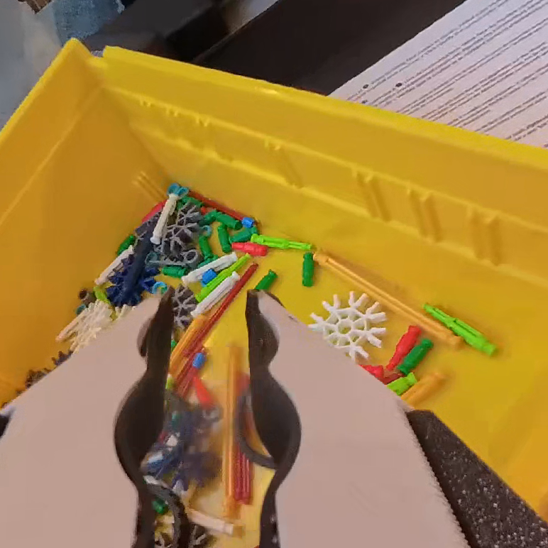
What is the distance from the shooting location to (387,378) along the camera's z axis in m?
0.25

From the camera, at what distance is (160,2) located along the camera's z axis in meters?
0.45

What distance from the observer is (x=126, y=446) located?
0.285 ft

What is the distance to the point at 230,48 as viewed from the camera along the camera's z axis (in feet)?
1.41

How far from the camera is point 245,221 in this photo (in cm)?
32.7

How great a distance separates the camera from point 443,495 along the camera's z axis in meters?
0.08

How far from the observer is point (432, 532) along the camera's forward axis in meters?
0.07
